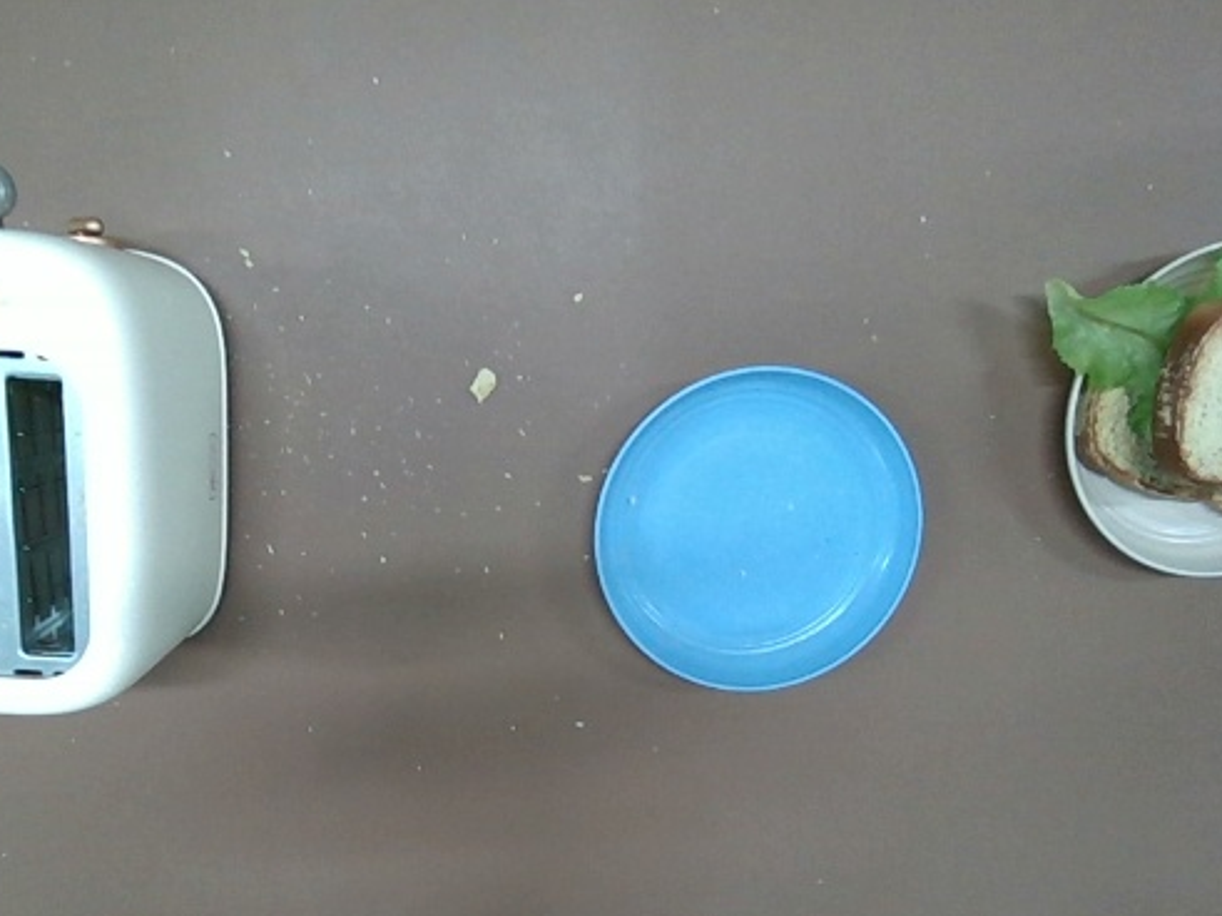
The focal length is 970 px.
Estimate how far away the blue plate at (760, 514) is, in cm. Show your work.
True size ~ 19.9 cm
Edges: (639, 647), (877, 409)
Size in the image = sqrt((877 - 639)**2 + (647 - 409)**2) = 337 px
Distance = focal length * true size / size in the image = 970 * 19.9 / 337 = 57.3 cm
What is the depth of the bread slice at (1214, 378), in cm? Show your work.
True size ~ 9.8 cm
Edges: (1214, 302), (1214, 484)
Size in the image = 484 - 302 = 182 px
Distance = focal length * true size / size in the image = 970 * 9.8 / 182 = 52.2 cm
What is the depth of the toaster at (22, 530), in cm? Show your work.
True size ~ 21.6 cm
Edges: (22, 232), (22, 713)
Size in the image = 713 - 232 = 481 px
Distance = focal length * true size / size in the image = 970 * 21.6 / 481 = 43.6 cm
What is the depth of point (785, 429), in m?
0.580
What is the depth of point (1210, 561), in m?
0.592
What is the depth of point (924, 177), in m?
0.555
